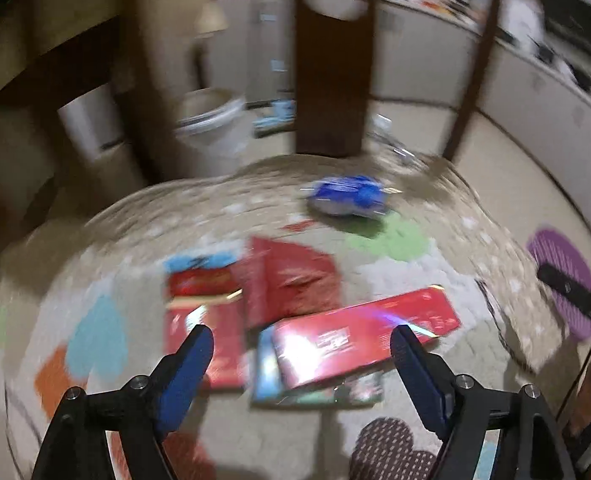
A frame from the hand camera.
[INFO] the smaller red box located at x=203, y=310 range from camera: 6.9 in
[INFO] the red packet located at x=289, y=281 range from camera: 6.8 in
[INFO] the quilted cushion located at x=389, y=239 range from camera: 9.8 in
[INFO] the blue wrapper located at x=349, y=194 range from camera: 9.6 in
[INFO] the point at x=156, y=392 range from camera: 2.5 in
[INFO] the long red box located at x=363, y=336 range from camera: 5.7 in
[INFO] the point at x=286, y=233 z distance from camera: 10.1 in
